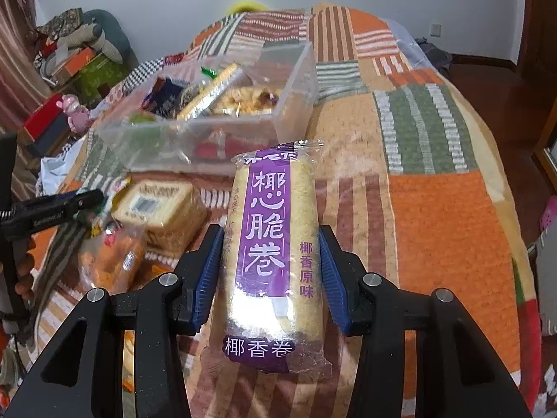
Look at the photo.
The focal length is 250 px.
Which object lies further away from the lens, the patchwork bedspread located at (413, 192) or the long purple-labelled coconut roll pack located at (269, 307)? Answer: the patchwork bedspread
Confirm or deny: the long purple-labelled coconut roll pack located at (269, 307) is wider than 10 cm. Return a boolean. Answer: false
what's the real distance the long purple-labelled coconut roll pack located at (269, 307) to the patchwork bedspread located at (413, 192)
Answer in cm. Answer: 16.3 cm
